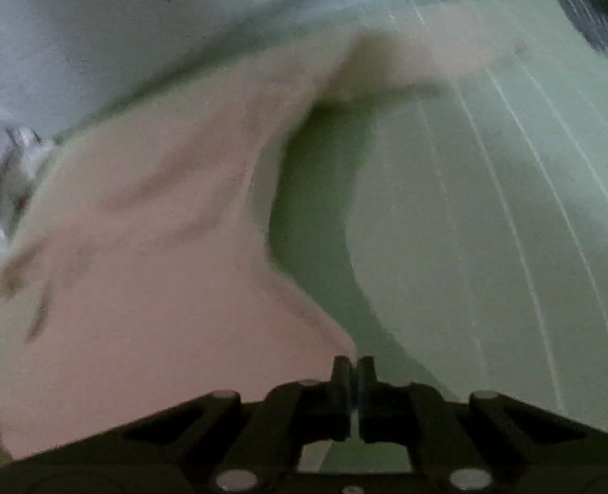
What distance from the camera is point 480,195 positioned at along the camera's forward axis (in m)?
0.258

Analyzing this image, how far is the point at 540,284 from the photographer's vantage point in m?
0.204

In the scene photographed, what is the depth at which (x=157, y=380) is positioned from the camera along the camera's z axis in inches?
9.93

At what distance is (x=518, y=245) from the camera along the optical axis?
22.5 centimetres

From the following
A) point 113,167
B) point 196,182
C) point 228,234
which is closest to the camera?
point 228,234

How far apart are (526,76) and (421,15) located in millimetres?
220

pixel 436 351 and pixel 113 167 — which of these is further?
pixel 113 167

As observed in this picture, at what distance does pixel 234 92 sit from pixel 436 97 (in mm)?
274

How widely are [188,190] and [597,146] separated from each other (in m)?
0.373

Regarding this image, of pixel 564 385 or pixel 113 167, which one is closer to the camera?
pixel 564 385

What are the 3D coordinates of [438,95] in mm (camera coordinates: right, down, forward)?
(123, -145, 342)

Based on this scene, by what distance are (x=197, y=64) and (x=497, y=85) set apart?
0.491 m

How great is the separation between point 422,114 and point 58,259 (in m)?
0.446

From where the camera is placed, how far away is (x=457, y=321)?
0.213m

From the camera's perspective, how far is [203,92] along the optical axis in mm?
542

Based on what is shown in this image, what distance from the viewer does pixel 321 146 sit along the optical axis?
354mm

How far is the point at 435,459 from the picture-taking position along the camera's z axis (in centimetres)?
5.7

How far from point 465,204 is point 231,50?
19.91 inches

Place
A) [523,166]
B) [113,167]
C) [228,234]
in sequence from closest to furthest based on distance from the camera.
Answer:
[523,166]
[228,234]
[113,167]

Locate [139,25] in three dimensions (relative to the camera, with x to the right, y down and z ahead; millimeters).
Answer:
(-268, -344, 521)

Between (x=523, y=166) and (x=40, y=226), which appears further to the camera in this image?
(x=40, y=226)

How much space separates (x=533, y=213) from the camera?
23.3cm

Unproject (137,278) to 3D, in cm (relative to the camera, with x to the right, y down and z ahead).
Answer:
(-15.2, 2.7, 34.1)
